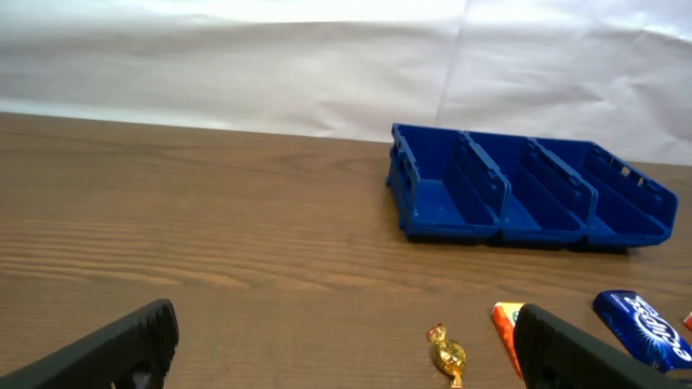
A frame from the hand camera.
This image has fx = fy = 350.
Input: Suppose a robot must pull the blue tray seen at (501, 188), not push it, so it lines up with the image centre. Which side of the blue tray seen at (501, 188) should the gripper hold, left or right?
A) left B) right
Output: A
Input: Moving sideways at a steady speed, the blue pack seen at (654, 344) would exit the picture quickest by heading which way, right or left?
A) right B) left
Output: A
